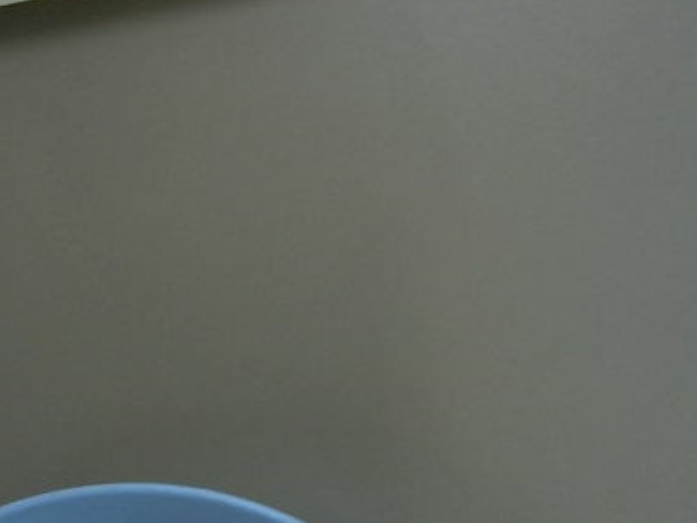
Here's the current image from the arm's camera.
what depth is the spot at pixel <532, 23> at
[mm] I'd estimate 312 mm.
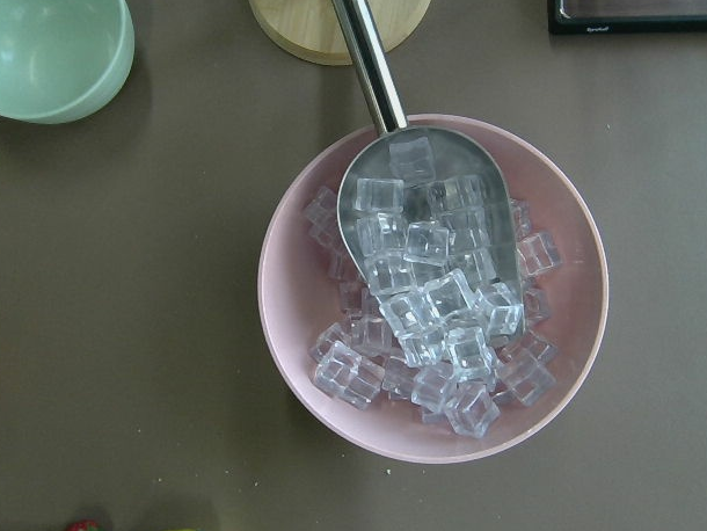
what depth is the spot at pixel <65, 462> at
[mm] I'd estimate 409 mm.
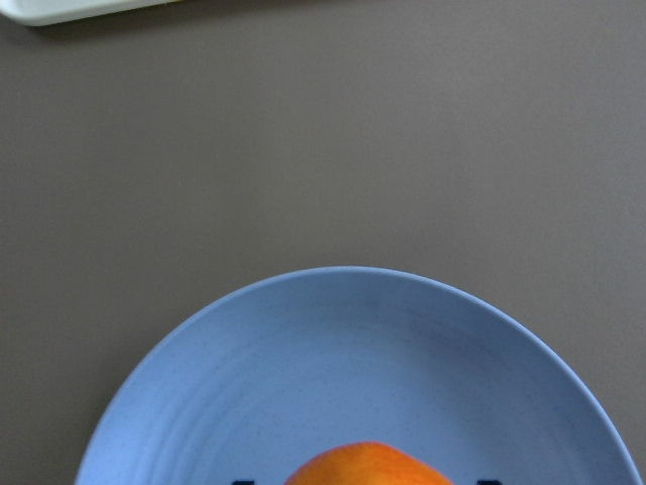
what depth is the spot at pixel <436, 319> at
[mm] I'd estimate 201 mm.
